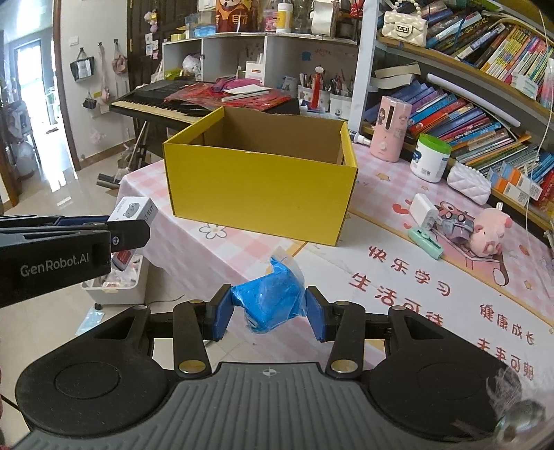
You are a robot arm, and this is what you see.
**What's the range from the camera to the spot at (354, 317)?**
about 8.4 centimetres

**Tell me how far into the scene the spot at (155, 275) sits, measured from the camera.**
about 121.3 centimetres

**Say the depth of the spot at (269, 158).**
about 28.8 centimetres

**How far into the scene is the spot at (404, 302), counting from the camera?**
about 28.2 centimetres

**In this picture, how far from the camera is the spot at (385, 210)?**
about 43.8 centimetres

